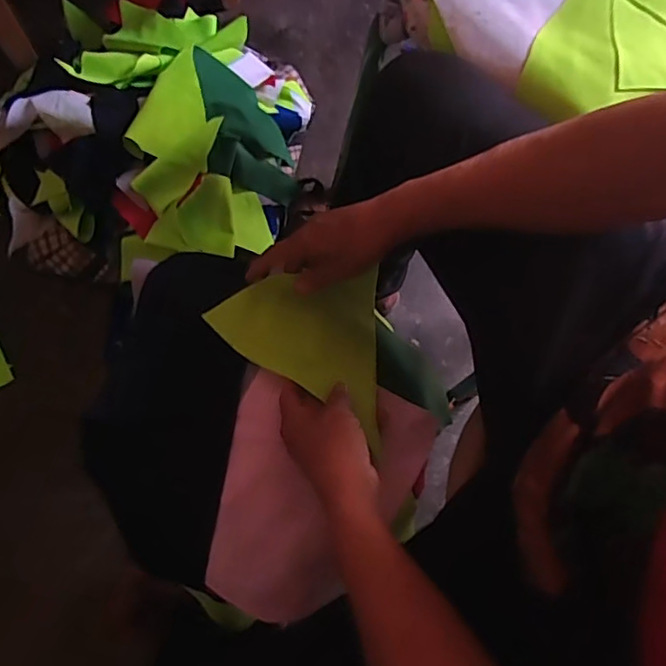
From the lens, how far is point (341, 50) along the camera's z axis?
1008 mm

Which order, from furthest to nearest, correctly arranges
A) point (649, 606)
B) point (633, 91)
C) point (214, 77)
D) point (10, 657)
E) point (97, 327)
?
point (97, 327) > point (214, 77) > point (10, 657) > point (633, 91) > point (649, 606)

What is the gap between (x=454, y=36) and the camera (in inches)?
18.11

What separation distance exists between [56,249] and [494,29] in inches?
25.78

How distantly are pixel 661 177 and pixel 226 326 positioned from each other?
1.177 ft

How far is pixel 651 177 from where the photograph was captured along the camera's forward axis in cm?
33.2

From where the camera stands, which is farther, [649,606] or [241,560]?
[241,560]

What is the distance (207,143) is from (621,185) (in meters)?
0.539

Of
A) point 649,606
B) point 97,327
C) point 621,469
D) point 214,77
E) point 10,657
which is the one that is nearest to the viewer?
point 649,606

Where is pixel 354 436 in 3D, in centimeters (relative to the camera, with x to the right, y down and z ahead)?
(1.6, 7.9, 43.0)

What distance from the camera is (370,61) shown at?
61.9cm

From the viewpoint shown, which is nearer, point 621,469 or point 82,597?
point 621,469

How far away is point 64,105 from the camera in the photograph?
729 mm

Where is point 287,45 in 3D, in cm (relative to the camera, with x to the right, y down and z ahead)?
(-8.3, -52.1, 101.7)

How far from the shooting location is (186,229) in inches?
29.30

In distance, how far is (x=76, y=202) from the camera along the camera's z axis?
778 mm

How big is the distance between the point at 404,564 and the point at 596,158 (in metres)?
0.281

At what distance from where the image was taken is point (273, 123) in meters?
0.825

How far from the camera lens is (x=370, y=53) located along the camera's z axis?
0.619 metres

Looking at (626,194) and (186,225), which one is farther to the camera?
(186,225)

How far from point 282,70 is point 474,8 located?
0.501 meters

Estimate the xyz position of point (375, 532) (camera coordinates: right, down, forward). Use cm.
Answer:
(2.8, 13.4, 37.6)

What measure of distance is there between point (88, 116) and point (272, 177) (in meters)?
0.252
